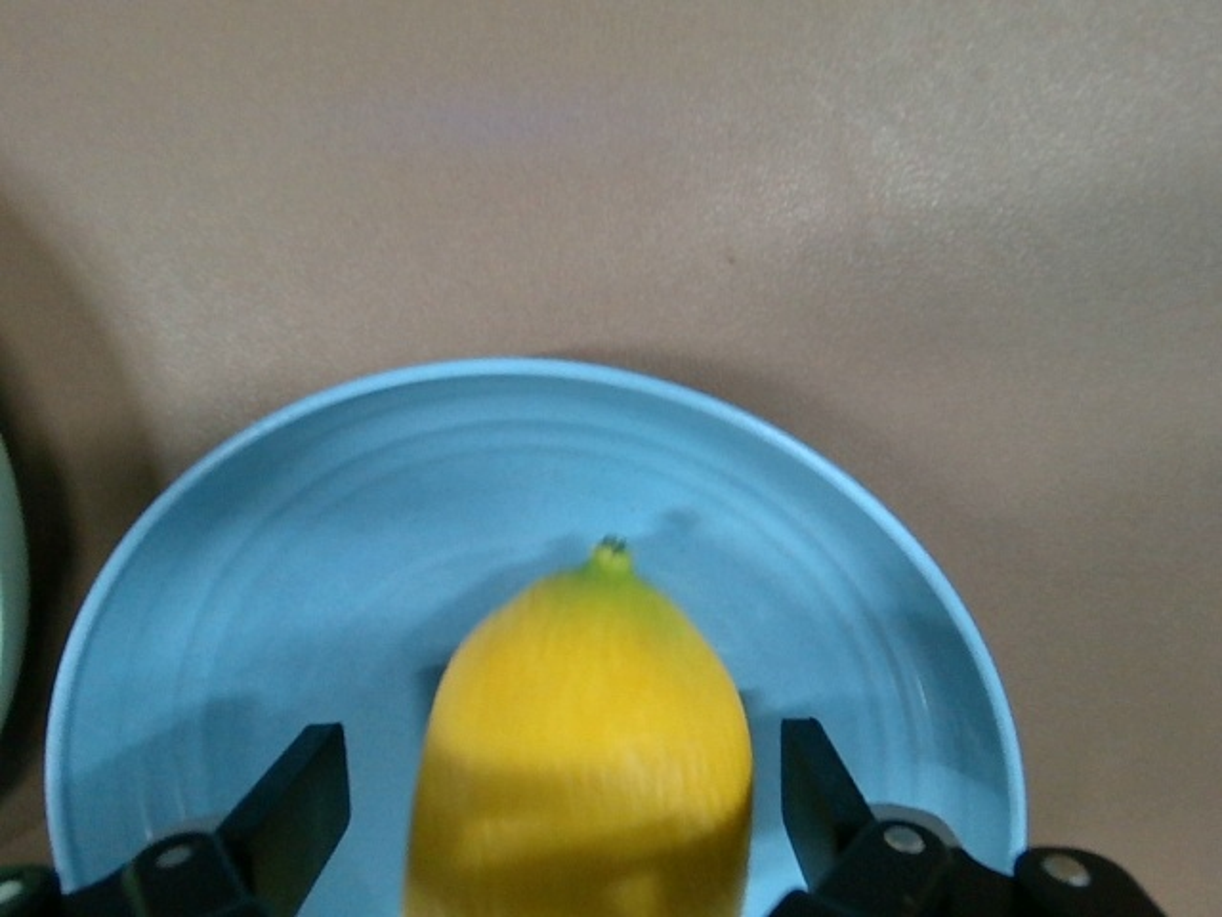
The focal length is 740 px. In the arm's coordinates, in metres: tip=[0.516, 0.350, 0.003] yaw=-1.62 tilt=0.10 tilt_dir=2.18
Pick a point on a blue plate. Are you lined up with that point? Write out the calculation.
Blue plate: at (289, 575)
Where the gripper would land: (566, 730)
Gap right in the image ~ -0.062 m
Gap up in the image ~ 0.034 m
Image right, in the arm's axes = (cos(yaw), sin(yaw)) = (cos(-1.62), sin(-1.62)) = (-0.049, -0.999)
Image up, in the arm's axes = (-sin(yaw), cos(yaw)) = (0.999, -0.049)
Move = gap right * image right + gap up * image up = -0.062 * (-0.049, -0.999) + 0.034 * (0.999, -0.049) = (0.037, 0.060) m
Target = tip + move = (0.516, 0.350) + (0.037, 0.060) = (0.553, 0.410) m
Length of the move = sqrt(0.037**2 + 0.060**2) = 0.070 m
Lined up (within 0.02 m)? 0.070 >= 0.02, so no
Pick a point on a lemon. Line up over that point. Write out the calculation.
Lemon: at (583, 747)
Where the gripper would land: (566, 730)
Gap right in the image ~ 0.009 m
Gap up in the image ~ 0.022 m (measured parallel to the ground, though from here the point appears below the landing spot)
Image right, in the arm's axes = (cos(yaw), sin(yaw)) = (cos(-1.62), sin(-1.62)) = (-0.049, -0.999)
Image up, in the arm's axes = (-sin(yaw), cos(yaw)) = (0.999, -0.049)
Move = gap right * image right + gap up * image up = 0.009 * (-0.049, -0.999) + 0.022 * (0.999, -0.049) = (0.022, -0.010) m
Target = tip + move = (0.516, 0.350) + (0.022, -0.010) = (0.538, 0.340) m
Length of the move = sqrt(0.022**2 + (-0.010)**2) = 0.024 m
Lined up before the move (within 0.02 m)? 0.024 >= 0.02, so no
